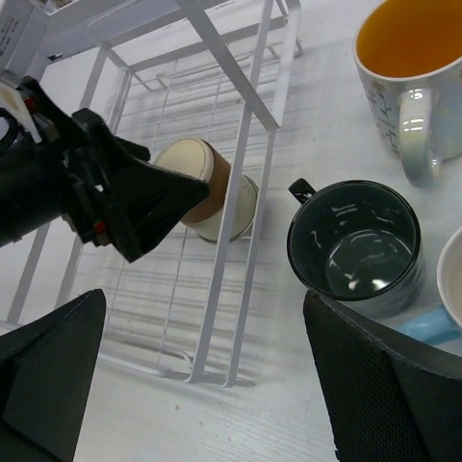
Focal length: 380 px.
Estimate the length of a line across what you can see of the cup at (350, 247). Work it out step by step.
Actual span ≈ 8.9 cm
Edge pixels: (287, 247), (420, 249)
Span in the image = √((420 - 287)² + (249 - 247)²) = 133 px
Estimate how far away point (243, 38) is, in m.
0.527
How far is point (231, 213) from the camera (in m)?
0.309
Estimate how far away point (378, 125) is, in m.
0.329
